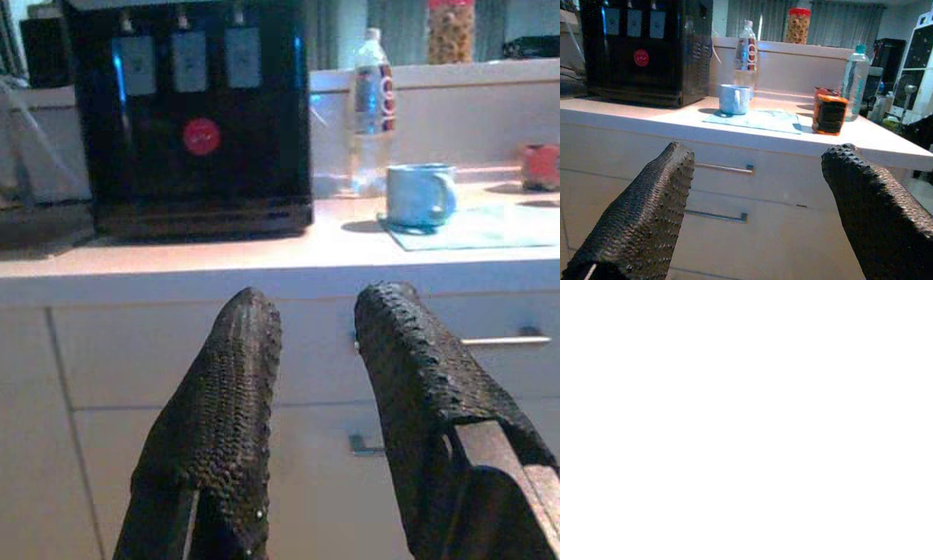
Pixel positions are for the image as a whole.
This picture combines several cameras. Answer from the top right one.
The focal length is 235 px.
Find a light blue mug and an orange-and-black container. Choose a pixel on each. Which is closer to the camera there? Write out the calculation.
Light blue mug: pixel (734, 99), depth ≈ 59.5 cm
Orange-and-black container: pixel (830, 114), depth ≈ 50.0 cm
Compare the depths: 50.0 < 59.5
Answer: orange-and-black container
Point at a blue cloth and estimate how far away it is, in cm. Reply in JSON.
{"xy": [758, 120], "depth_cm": 57.3}
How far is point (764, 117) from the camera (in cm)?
60.8
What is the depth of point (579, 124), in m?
0.512
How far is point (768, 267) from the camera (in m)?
0.558
